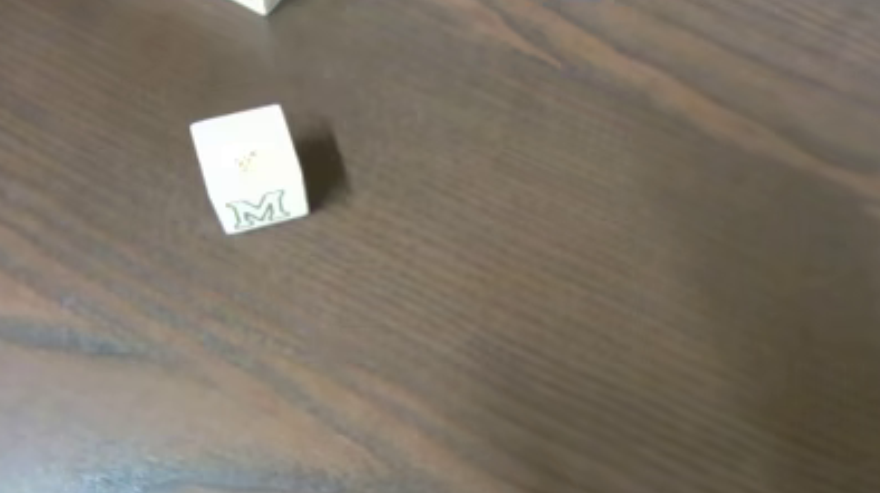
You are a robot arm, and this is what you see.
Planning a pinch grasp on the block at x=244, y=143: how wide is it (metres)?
0.030 m.
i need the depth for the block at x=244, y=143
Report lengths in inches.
9.4 in.
